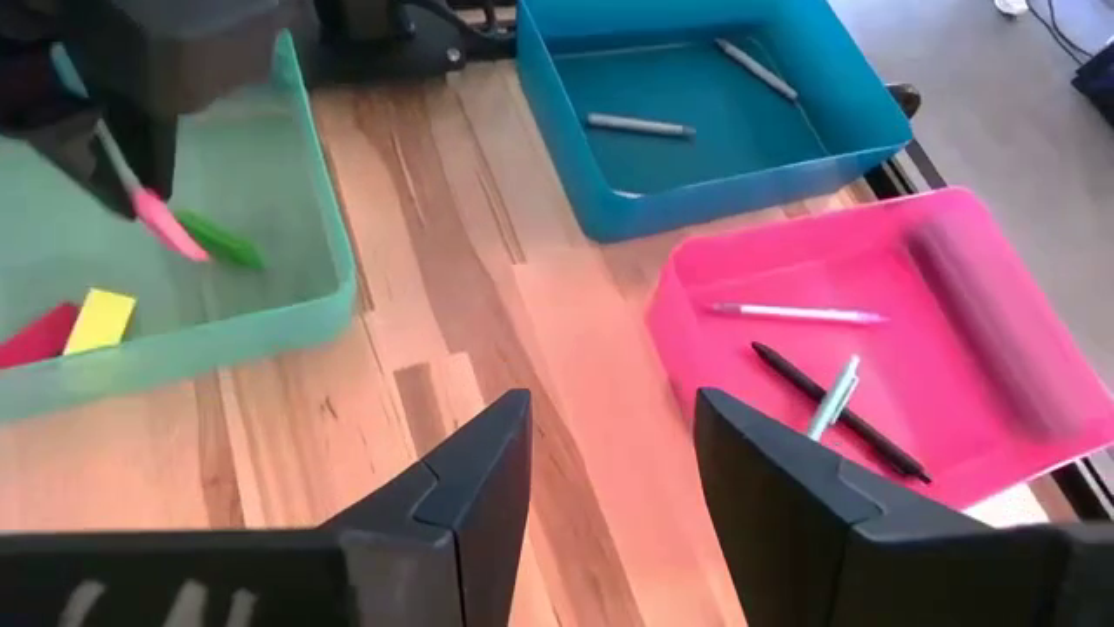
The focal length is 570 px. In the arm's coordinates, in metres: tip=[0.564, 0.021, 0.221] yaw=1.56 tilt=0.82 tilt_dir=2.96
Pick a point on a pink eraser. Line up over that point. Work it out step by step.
Pink eraser: pixel (37, 345)
Where the gripper would land: (513, 524)
Error right in the picture ≈ -0.245 m
Error up in the picture ≈ 0.078 m
Picture right, in the arm's axes = (cos(yaw), sin(yaw)) = (cos(1.56), sin(1.56)) = (0.011, 1.000)
Picture up, in the arm's axes = (-sin(yaw), cos(yaw)) = (-1.000, 0.011)
Move = error right · picture right + error up · picture up = -0.245 · (0.011, 1.000) + 0.078 · (-1.000, 0.011) = (-0.081, -0.244) m
Goal = tip + move = (0.564, 0.021) + (-0.081, -0.244) = (0.483, -0.223) m
Distance to move = √((-0.081)² + (-0.244)²) = 0.257 m
Lined up to begin with (within 0.02 m)? 0.257 ≥ 0.02, so no
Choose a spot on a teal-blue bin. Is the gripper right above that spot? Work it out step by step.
Teal-blue bin: pixel (620, 58)
Where the gripper would land: (513, 524)
Error right in the picture ≈ 0.072 m
Error up in the picture ≈ 0.362 m
Picture right, in the arm's axes = (cos(yaw), sin(yaw)) = (cos(1.56), sin(1.56)) = (0.011, 1.000)
Picture up, in the arm's axes = (-sin(yaw), cos(yaw)) = (-1.000, 0.011)
Move = error right · picture right + error up · picture up = 0.072 · (0.011, 1.000) + 0.362 · (-1.000, 0.011) = (-0.361, 0.076) m
Goal = tip + move = (0.564, 0.021) + (-0.361, 0.076) = (0.203, 0.097) m
Distance to move = √((-0.361)² + 0.076²) = 0.369 m
Lined up (within 0.02 m)? 0.369 ≥ 0.02, so no
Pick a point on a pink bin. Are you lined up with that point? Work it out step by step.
Pink bin: pixel (829, 260)
Where the gripper would land: (513, 524)
Error right in the picture ≈ 0.235 m
Error up in the picture ≈ 0.195 m
Picture right, in the arm's axes = (cos(yaw), sin(yaw)) = (cos(1.56), sin(1.56)) = (0.011, 1.000)
Picture up, in the arm's axes = (-sin(yaw), cos(yaw)) = (-1.000, 0.011)
Move = error right · picture right + error up · picture up = 0.235 · (0.011, 1.000) + 0.195 · (-1.000, 0.011) = (-0.192, 0.237) m
Goal = tip + move = (0.564, 0.021) + (-0.192, 0.237) = (0.372, 0.258) m
Distance to move = √((-0.192)² + 0.237²) = 0.305 m
Lined up (within 0.02 m)? 0.305 ≥ 0.02, so no
